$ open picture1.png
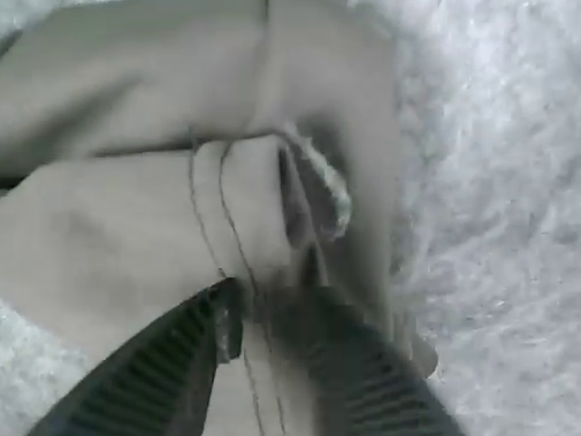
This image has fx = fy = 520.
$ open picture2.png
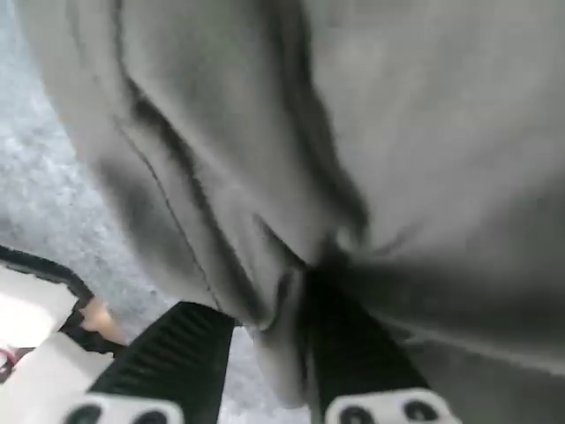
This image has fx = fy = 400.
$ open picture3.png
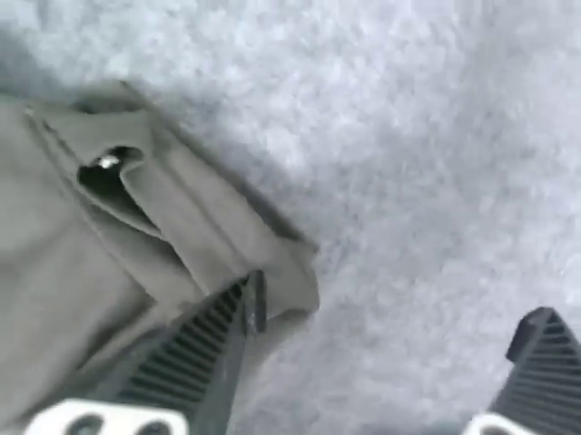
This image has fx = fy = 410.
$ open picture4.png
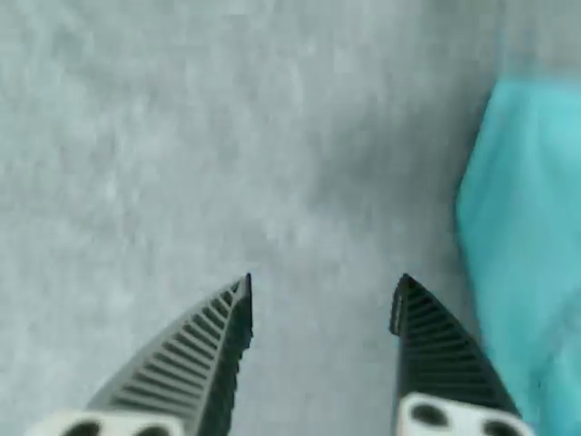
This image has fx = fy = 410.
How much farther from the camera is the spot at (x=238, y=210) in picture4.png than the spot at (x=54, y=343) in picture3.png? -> 4.4 centimeters
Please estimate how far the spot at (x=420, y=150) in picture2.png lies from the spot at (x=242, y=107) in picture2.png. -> about 4.1 centimeters
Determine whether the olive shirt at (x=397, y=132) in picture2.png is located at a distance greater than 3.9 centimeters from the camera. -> yep
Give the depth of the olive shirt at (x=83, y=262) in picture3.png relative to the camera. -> about 15.1 centimeters
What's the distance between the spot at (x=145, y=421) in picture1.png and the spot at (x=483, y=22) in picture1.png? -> about 14.5 centimeters
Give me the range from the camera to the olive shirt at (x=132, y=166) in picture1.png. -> about 14.7 centimeters
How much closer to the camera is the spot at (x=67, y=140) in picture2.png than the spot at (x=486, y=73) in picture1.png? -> 4.3 centimeters
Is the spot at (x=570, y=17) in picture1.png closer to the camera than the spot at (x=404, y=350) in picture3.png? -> yep
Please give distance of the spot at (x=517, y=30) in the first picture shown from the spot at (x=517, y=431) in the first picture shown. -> about 17.0 centimeters
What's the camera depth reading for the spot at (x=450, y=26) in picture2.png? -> about 7.4 centimeters
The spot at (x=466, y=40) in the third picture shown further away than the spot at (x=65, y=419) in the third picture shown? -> yep
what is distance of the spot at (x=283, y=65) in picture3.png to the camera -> about 17.4 centimeters
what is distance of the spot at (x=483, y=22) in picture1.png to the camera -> about 15.9 centimeters
